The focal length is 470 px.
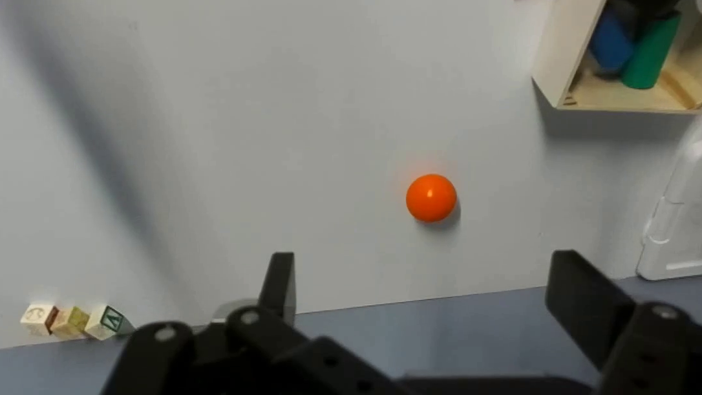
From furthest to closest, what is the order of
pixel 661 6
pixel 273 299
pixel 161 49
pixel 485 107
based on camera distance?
pixel 485 107
pixel 161 49
pixel 661 6
pixel 273 299

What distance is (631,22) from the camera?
0.383 m

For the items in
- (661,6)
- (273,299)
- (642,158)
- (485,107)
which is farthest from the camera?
(642,158)

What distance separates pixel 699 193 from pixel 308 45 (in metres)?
0.446

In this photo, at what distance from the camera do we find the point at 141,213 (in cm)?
52.7

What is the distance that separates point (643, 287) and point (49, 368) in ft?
2.700

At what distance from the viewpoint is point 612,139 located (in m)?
0.485

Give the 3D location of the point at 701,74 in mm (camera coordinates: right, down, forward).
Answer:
(289, -102, 404)

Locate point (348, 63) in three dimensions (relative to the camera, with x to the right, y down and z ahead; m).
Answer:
(-0.003, -0.118, 0.423)

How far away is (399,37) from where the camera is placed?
410 mm

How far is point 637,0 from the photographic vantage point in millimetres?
369

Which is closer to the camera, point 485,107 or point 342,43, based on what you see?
point 342,43

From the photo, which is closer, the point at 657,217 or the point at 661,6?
the point at 661,6

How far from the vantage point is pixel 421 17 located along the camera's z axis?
0.400 m

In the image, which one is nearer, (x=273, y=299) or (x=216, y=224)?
(x=273, y=299)

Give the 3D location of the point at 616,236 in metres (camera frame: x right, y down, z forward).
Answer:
(0.317, 0.047, 0.577)

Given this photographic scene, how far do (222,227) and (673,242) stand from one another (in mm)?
530

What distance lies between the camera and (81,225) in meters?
0.536

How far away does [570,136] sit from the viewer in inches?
18.95

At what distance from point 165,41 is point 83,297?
0.394m

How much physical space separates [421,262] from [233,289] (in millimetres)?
247

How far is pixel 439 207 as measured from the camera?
477 mm
